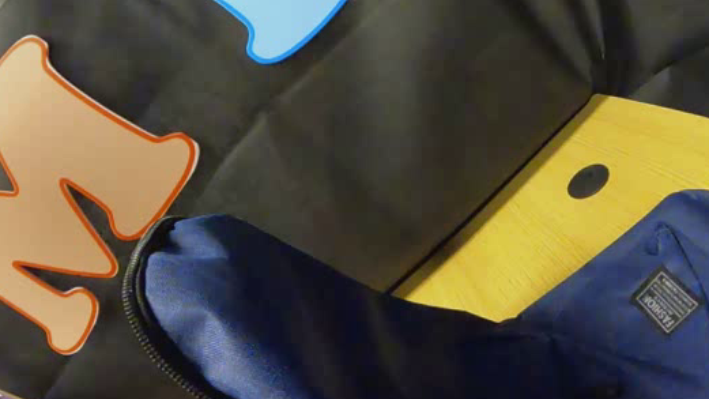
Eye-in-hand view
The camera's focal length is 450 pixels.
### From where this photo was taken, how far away is the spot at <641, 125>? Give it in cm. Number only.
48.8

### Please estimate how far the spot at <463, 179> lies from the spot at <641, 125>. Give it in cm. Number only.
26.7

### what is distance of the spot at <614, 124> to the camera
Give it in cm. Number only.
53.1

### Estimate depth: the spot at <195, 34>. Give it in cm. Number only.
46.5

### Estimate the camera's range to the spot at <698, 371>. Give it in cm. Number only.
19.4

